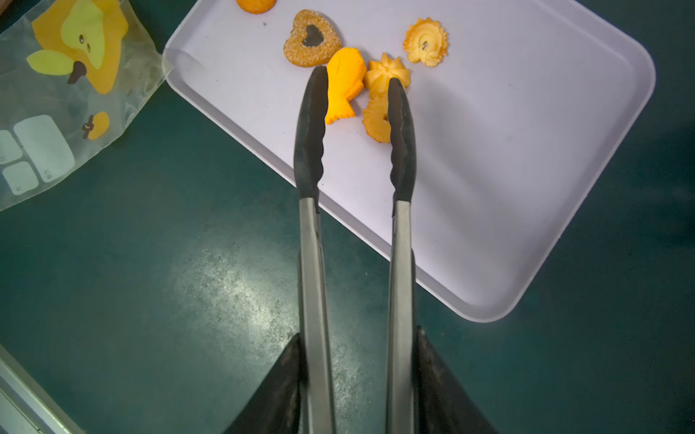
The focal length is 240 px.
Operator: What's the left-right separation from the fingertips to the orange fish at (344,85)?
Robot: Left by 0.5 inches.
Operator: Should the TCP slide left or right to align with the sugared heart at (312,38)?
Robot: Left.
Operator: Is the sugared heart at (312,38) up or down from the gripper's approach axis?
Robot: Up.
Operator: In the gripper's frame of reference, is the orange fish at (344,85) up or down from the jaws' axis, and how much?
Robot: Up by 3.3 inches.
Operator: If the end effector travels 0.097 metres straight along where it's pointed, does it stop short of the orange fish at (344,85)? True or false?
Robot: True.
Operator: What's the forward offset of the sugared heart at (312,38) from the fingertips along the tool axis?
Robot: 8.3 inches.
